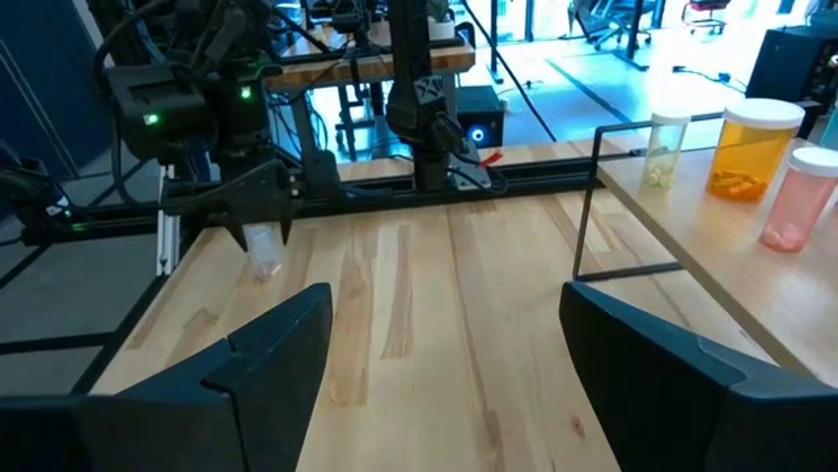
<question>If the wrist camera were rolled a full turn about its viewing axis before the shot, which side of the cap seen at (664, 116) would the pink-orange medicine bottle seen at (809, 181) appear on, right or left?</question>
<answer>right</answer>
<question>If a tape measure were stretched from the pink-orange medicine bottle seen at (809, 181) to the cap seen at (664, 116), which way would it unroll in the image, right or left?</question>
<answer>left</answer>
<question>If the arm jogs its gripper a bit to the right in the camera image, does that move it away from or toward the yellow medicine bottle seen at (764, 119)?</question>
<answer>toward</answer>
